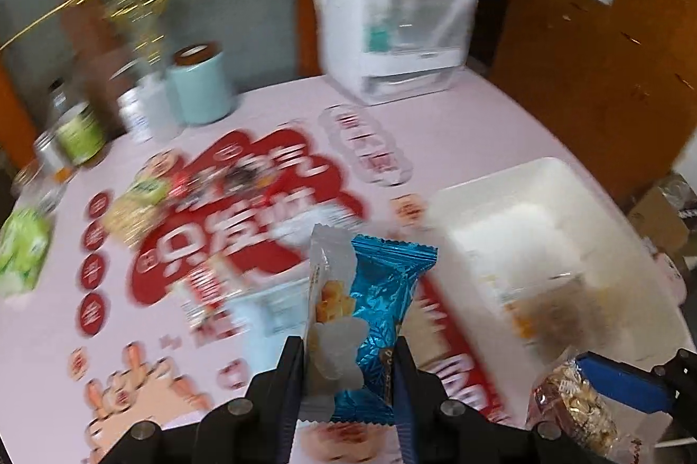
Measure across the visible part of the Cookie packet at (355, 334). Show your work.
True span ≈ 7.2 cm
Opposite edges: (338, 421), (376, 237)
Span in pixels = √((376 − 338)² + (421 − 237)²) = 188 px
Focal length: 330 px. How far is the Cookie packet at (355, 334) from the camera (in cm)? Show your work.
Depth = focal length × true span ÷ span in pixels = 330 × 7.2 ÷ 188 = 12.6 cm
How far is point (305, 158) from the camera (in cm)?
46.3
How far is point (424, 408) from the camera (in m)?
0.081
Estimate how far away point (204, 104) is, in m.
0.482
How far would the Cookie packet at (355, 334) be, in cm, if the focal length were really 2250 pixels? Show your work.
Depth = focal length × true span ÷ span in pixels = 2250 × 7.2 ÷ 188 = 86.2 cm
